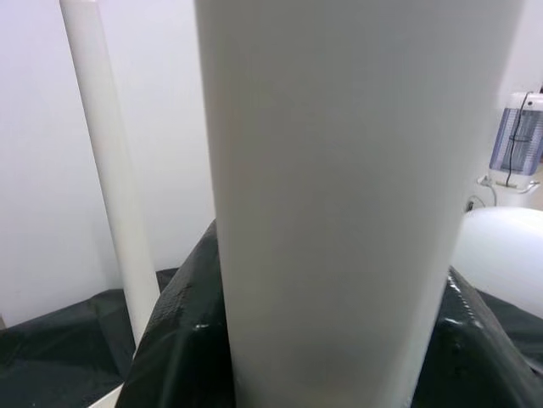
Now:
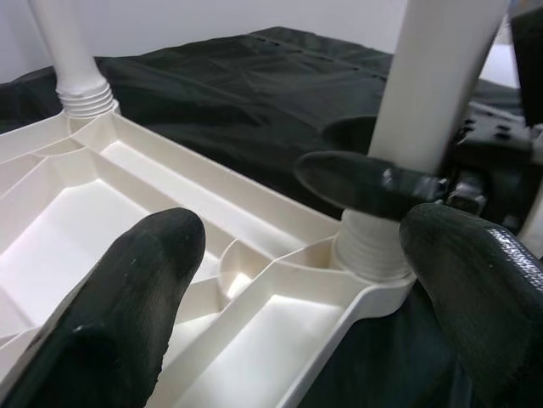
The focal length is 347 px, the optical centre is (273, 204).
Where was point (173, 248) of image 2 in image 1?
on the gripper
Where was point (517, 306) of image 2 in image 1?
on the gripper
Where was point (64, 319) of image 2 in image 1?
on the gripper
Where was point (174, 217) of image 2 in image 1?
on the gripper
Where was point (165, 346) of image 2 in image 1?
on the gripper
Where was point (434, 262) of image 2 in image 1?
on the gripper
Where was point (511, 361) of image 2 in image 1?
on the gripper
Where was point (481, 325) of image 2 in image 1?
on the gripper
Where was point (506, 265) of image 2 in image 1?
on the gripper
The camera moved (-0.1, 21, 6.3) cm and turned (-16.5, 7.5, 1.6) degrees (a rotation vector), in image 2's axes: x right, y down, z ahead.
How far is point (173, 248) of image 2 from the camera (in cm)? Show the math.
Same point in image 1: it moves with the camera, so can't triangulate
Estimated depth ≈ 7.9 cm
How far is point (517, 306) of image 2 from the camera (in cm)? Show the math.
Same point in image 1: it moves with the camera, so can't triangulate
Estimated depth ≈ 5.6 cm
